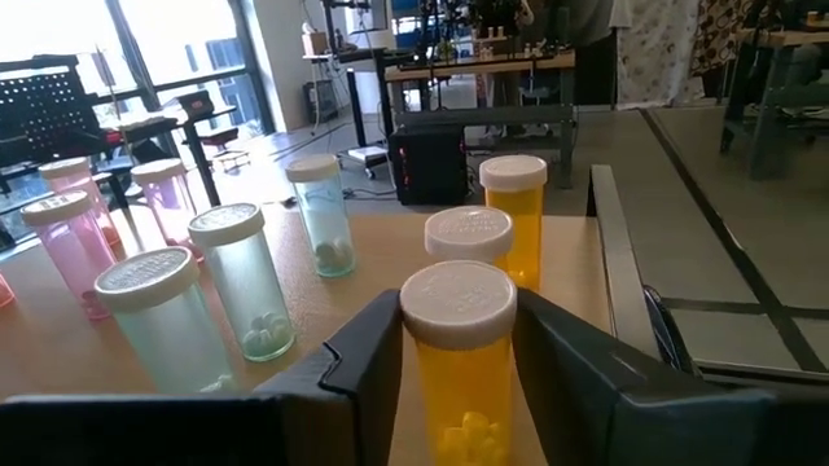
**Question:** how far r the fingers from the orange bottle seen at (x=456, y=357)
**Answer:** 2.2cm away.

